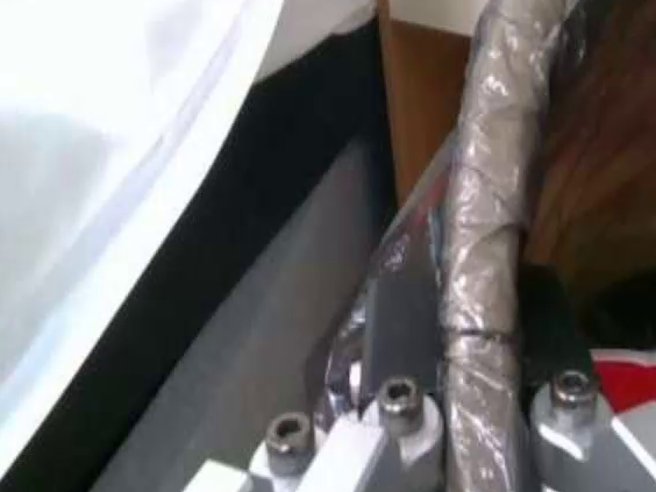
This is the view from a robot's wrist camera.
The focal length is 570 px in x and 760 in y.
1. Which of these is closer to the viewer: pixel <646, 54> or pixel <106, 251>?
Checking pixel <646, 54> against pixel <106, 251>, the one with less depth is pixel <646, 54>.
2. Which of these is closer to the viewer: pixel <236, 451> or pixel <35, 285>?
Checking pixel <236, 451> against pixel <35, 285>, the one with less depth is pixel <35, 285>.
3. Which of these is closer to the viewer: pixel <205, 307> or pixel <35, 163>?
Checking pixel <205, 307> against pixel <35, 163>, the one with less depth is pixel <35, 163>.
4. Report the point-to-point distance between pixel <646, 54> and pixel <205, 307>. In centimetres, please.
Pixel <205, 307> lies at a distance from pixel <646, 54> of about 34.3 centimeters.
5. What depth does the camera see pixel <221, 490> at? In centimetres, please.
The camera sees pixel <221, 490> at a depth of 9.4 centimeters.
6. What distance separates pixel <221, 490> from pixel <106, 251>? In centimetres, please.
As the crow flies, pixel <221, 490> to pixel <106, 251> is 21.0 centimeters.
